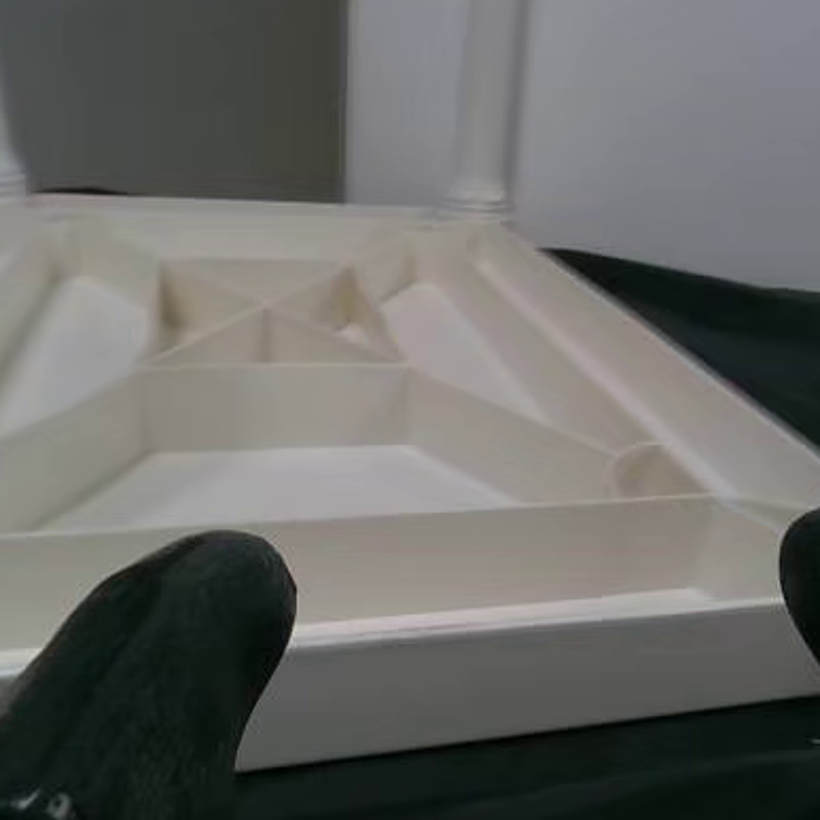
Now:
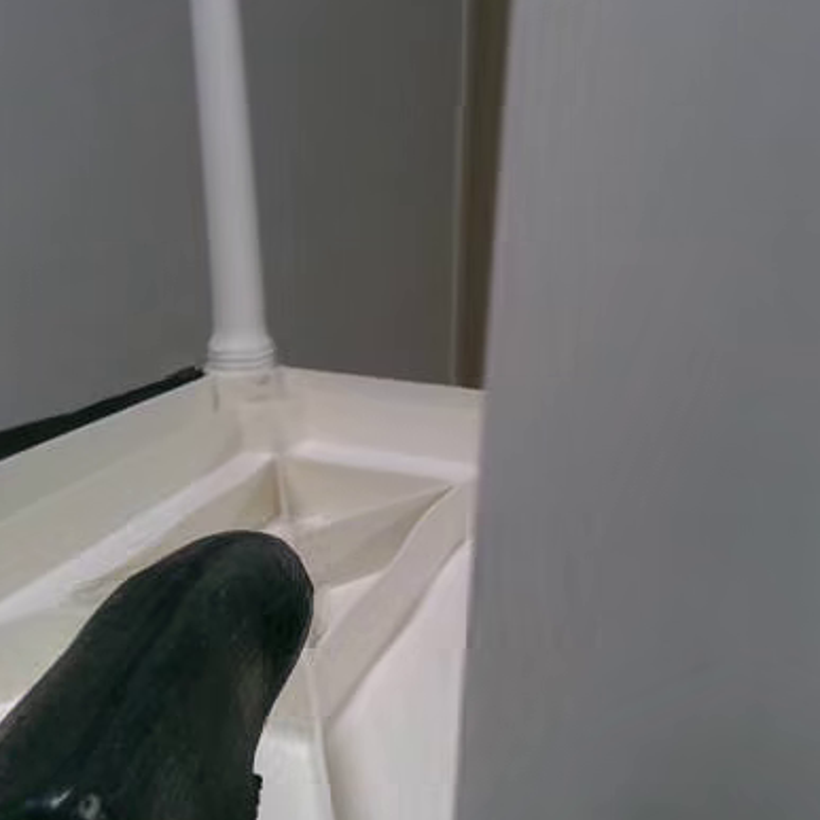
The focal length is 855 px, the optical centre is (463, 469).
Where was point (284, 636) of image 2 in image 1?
on the gripper
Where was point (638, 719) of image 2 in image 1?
out of view
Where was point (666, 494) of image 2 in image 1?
out of view
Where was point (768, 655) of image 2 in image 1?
out of view
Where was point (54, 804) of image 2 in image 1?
on the gripper
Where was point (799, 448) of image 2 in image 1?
out of view
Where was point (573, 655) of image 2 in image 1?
out of view
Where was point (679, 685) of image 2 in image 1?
out of view
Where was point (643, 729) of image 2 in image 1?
out of view
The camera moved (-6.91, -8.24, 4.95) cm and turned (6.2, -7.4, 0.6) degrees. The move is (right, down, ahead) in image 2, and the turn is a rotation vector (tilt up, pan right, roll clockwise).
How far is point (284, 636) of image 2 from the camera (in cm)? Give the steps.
In image 1: it moves with the camera, so can't triangulate
Depth ≈ 9.1 cm
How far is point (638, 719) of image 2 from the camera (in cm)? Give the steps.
In image 1: out of view, so can't triangulate
Depth ≈ 6.2 cm
